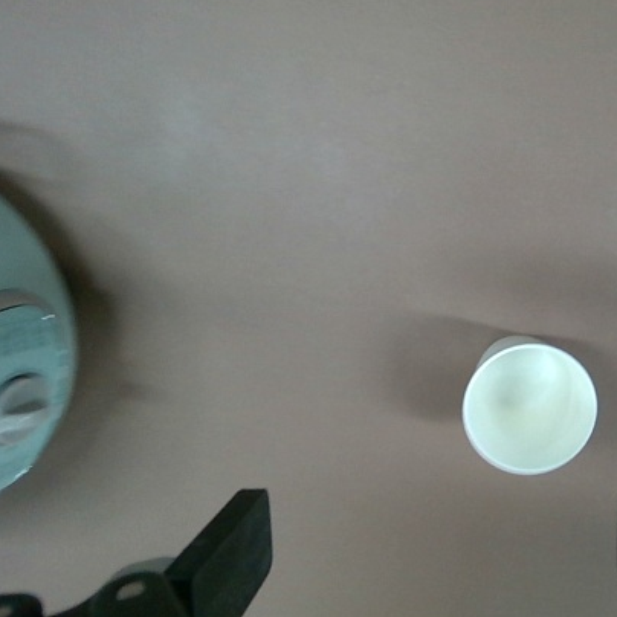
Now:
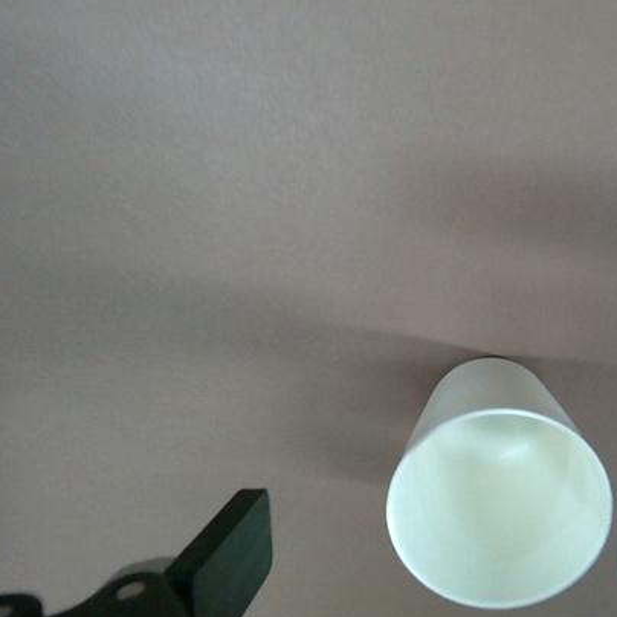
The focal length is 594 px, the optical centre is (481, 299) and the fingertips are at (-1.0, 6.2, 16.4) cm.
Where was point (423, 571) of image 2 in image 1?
[482, 446]
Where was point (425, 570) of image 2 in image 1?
[483, 446]
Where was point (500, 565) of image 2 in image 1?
[527, 451]
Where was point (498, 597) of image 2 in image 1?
[527, 466]
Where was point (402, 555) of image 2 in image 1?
[470, 436]
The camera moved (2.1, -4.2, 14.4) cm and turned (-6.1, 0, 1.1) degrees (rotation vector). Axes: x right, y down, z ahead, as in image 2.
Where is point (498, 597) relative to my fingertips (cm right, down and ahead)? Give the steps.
Same point in image 1: (527, 466)
Lens distortion: small
With the camera's turn undone = (527, 466) rotated by (6.1, 0, -1.1) degrees = (528, 399)
Shift in y = 399 − 597 = -198 px
Pixels from centre = 399 − 299 = 100 px
Depth = (focal length × move down − pixels from centre × move ahead) ÷ shift = (594 × (-4.2) − 100 × 14.4) ÷ (-198) = (-2494.8 − 1440) ÷ (-198) = -3934.8 ÷ (-198) = 19.9 cm
Right of the camera = (x − centre x) × depth ÷ focal length = (498 − 481) × 19.9 ÷ 594 = 0.6 cm
Down from the camera = (y − centre y) × depth ÷ focal length = (597 − 299) × 19.9 ÷ 594 = 10.0 cm
From the fingertips = (right, down, depth) − fingertips = (0.6, 10.0, 19.9) − (-1.0, 6.2, 16.4) = (1.6, 3.8, 3.5) cm
Is that point where the fingertips would close? no
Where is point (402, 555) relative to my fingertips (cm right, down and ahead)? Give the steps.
Same point in image 1: (470, 436)
Lens distortion: small
With the camera's turn undone = (470, 436) rotated by (6.1, 0, -1.1) degrees = (472, 371)
Shift in y = 371 − 555 = -184 px
Pixels from centre = 371 − 299 = 72 px
Depth = (focal length × move down − pixels from centre × move ahead) ÷ shift = (594 × (-4.2) − 72 × 14.4) ÷ (-184) = (-2494.8 − 1036.8) ÷ (-184) = -3531.6 ÷ (-184) = 19.2 cm
Right of the camera = (x − centre x) × depth ÷ focal length = (402 − 481) × 19.2 ÷ 594 = -2.6 cm
Down from the camera = (y − centre y) × depth ÷ focal length = (555 − 299) × 19.2 ÷ 594 = 8.3 cm
From the fingertips = (right, down, depth) − fingertips = (-2.6, 8.3, 19.2) − (-1.0, 6.2, 16.4) = (-1.6, 2.1, 2.8) cm
Is that point where the fingertips would close? no
